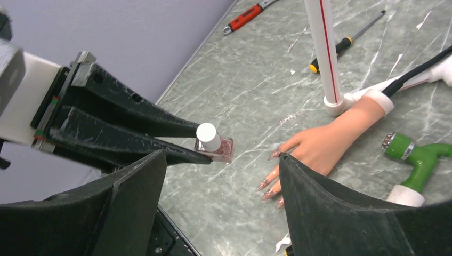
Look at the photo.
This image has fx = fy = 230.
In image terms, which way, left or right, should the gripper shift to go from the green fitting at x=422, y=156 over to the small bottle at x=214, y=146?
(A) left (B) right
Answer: (A)
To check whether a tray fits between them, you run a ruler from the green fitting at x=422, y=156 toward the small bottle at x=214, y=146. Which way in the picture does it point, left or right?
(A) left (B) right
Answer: (A)
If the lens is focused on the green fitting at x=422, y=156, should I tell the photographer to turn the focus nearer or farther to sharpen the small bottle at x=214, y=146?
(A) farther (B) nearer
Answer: (B)
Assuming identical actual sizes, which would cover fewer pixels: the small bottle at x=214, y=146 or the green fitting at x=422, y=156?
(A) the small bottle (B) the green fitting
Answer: (B)
